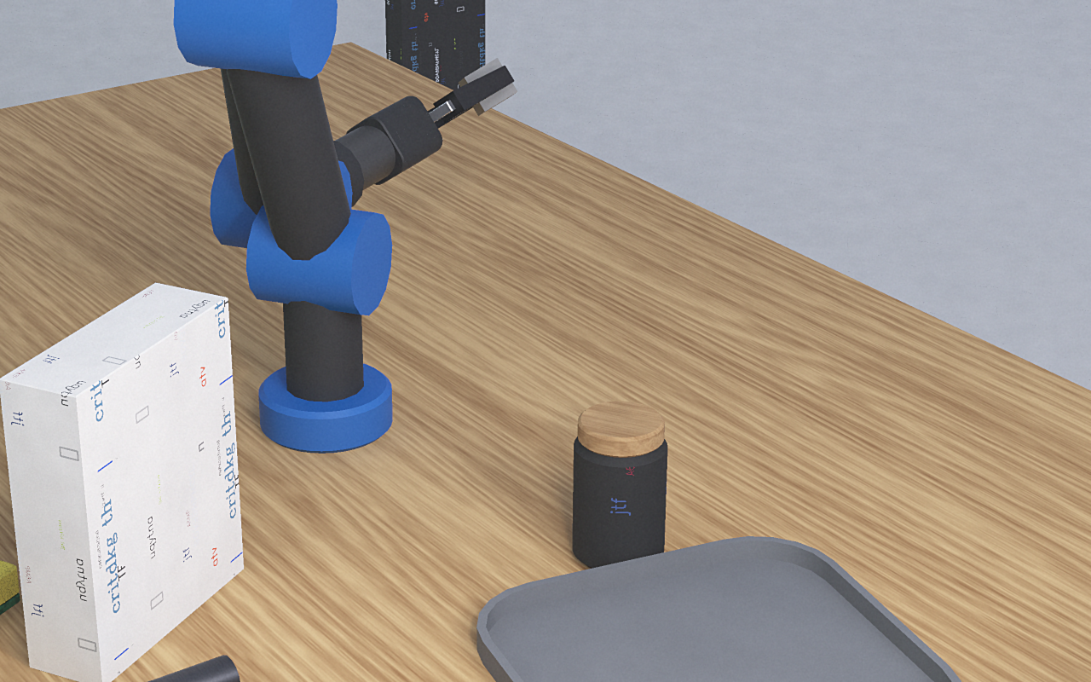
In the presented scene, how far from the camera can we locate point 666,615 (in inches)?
56.97

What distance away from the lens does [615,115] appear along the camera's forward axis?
4.387 meters

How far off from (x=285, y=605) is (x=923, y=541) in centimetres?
45.0

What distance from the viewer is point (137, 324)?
1.378m

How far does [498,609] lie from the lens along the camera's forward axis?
143.7cm

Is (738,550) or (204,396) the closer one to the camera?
(204,396)

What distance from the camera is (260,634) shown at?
142.9 cm

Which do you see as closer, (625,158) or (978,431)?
(978,431)

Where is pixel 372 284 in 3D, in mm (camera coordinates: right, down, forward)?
(-129, -42, 1640)

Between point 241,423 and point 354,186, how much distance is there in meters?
0.207

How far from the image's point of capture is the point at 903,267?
3679mm

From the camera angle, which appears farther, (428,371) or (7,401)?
(428,371)

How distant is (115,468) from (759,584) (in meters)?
0.442

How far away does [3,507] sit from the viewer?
1.581 metres

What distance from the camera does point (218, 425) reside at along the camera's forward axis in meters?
1.438

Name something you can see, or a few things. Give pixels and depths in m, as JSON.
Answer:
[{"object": "box", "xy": [124, 480], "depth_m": 1.347}]

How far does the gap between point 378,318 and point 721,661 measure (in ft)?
1.962

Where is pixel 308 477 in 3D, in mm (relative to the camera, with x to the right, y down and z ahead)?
(-176, 102, 1625)
